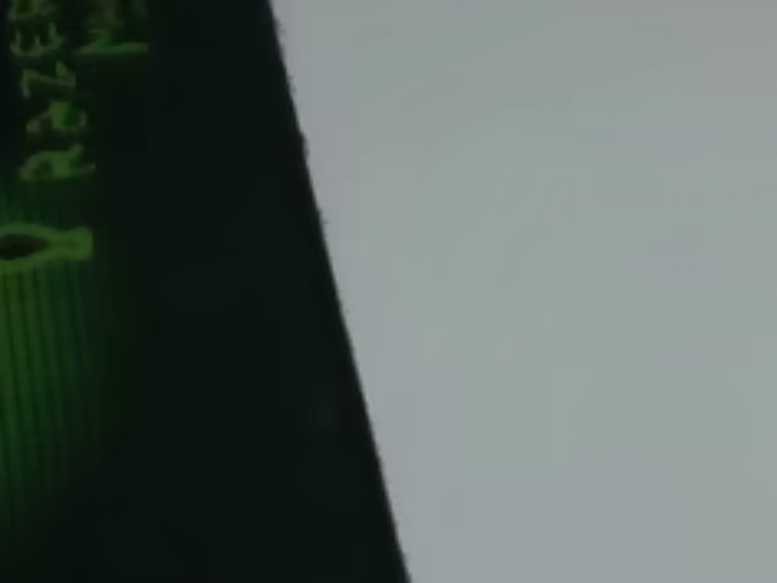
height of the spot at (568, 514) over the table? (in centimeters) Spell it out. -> zero centimetres
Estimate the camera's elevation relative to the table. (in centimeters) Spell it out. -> thirty-six centimetres
